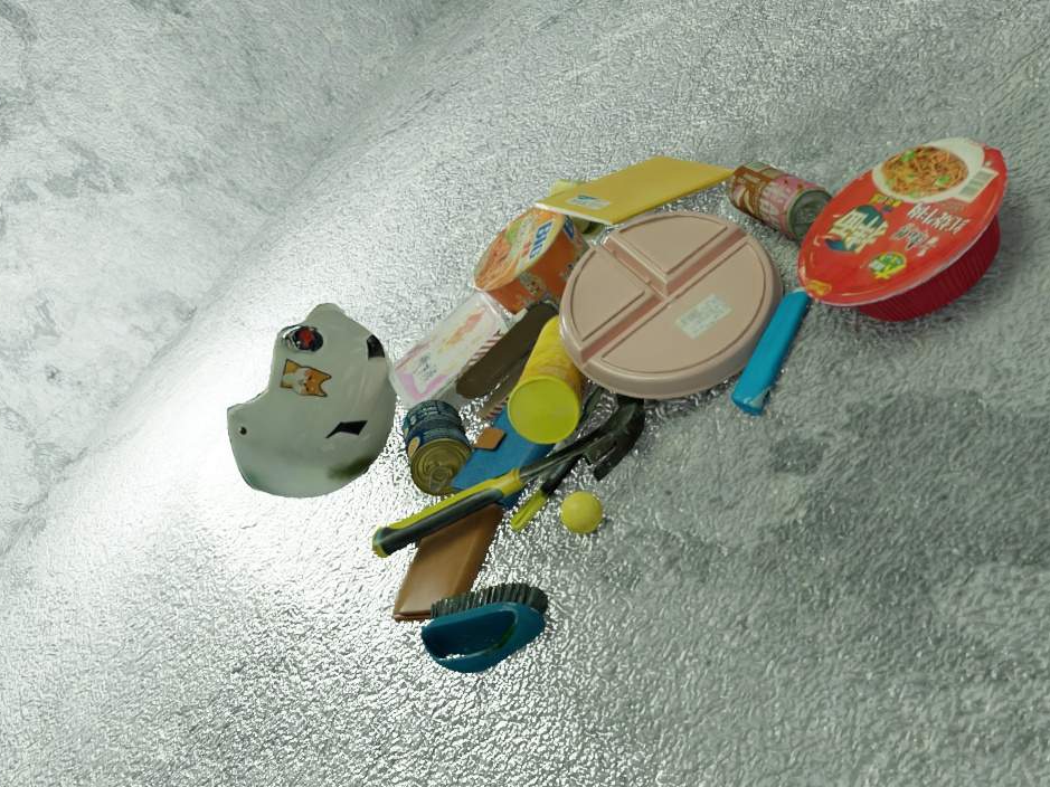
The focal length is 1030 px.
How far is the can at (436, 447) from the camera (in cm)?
122.0
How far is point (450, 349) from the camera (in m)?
1.293
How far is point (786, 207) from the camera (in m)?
1.060
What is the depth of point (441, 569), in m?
1.067
